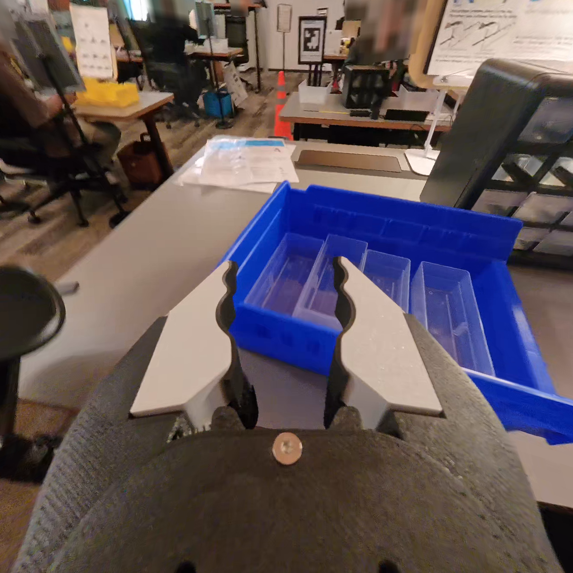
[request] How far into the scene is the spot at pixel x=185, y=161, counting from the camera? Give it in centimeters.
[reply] roughly 272.6 cm
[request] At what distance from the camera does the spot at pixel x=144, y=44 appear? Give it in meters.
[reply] roughly 2.919 m
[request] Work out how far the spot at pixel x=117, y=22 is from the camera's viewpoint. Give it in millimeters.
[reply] roughly 2958 mm
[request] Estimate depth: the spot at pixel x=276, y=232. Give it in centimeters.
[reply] roughly 31.2 cm
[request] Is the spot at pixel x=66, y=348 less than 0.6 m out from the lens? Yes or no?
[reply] yes
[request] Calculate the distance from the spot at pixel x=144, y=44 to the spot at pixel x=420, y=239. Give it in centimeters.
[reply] roughly 432.3 cm
